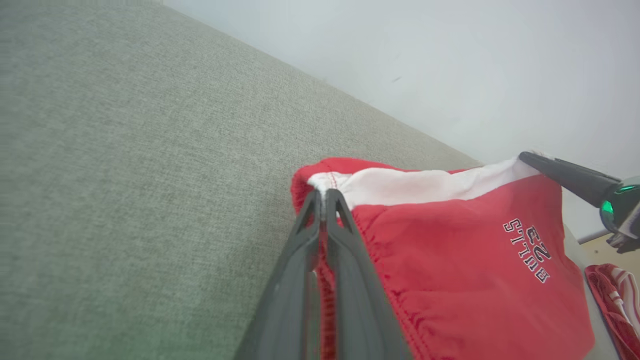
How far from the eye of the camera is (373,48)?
414 millimetres

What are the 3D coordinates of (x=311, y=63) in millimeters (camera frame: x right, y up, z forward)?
(-16, 228, 432)

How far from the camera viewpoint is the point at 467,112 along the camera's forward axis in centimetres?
51.5

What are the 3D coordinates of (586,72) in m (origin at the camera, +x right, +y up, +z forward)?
(0.526, 0.234, 0.444)

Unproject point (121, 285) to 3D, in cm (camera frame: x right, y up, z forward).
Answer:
(-7.6, -3.6, 8.9)

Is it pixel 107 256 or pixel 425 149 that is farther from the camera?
pixel 425 149

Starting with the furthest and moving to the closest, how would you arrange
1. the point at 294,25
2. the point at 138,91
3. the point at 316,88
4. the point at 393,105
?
the point at 393,105, the point at 294,25, the point at 316,88, the point at 138,91

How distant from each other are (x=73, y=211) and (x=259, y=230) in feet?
0.253

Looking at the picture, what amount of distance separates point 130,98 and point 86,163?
0.166 ft

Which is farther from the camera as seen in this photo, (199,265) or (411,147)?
(411,147)

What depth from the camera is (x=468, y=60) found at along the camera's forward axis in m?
0.431

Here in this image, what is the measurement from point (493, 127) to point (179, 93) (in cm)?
63.0

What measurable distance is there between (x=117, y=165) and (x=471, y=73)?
1.815ft

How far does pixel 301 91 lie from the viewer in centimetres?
24.3

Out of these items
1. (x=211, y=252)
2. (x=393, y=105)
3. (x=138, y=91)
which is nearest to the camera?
(x=211, y=252)

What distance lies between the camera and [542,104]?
0.500 meters

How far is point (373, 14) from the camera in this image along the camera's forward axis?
374 millimetres

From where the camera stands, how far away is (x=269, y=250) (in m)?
0.124

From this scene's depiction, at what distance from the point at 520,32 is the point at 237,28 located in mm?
475

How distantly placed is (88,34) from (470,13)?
488 mm

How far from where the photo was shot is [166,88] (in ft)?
0.503

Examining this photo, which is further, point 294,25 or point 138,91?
point 294,25

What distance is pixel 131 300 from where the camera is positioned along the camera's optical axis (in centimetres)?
8.8
